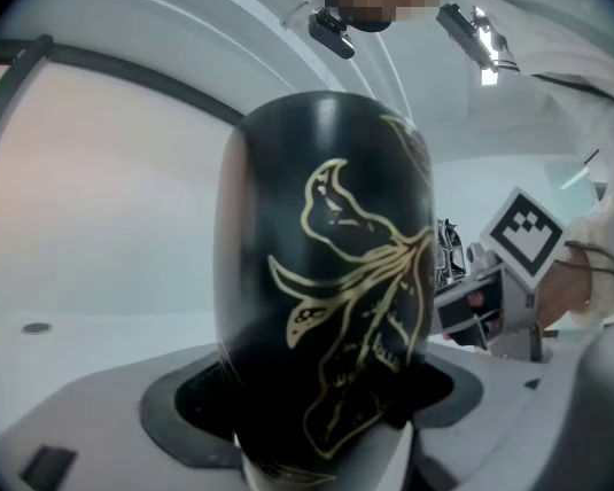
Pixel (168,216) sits 0.67 metres from the camera.
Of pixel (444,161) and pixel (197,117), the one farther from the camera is pixel (444,161).
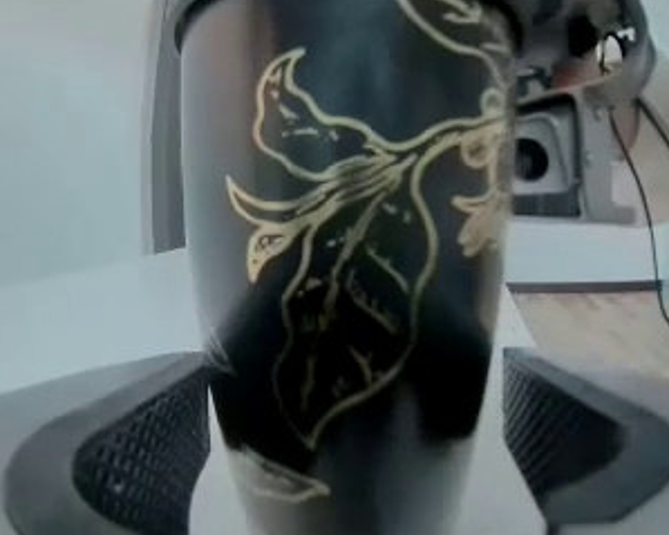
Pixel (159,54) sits 0.87 metres from the camera.
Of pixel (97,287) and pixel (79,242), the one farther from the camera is pixel (79,242).
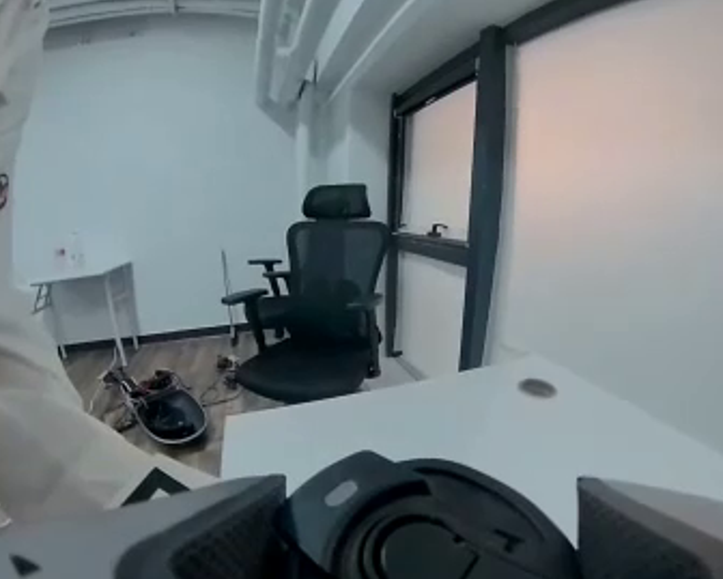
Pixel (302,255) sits 1.70 metres from the camera.
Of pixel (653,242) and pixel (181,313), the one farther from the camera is pixel (181,313).
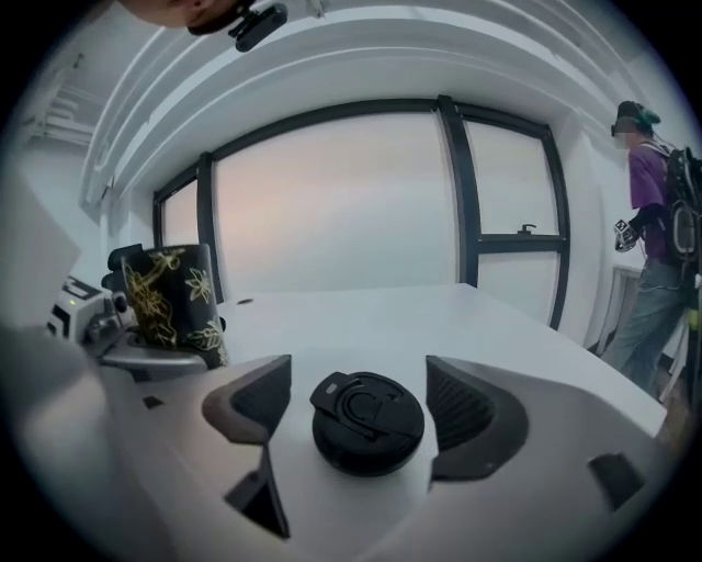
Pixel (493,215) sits 0.78 metres from the camera.
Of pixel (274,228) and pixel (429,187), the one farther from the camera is pixel (274,228).
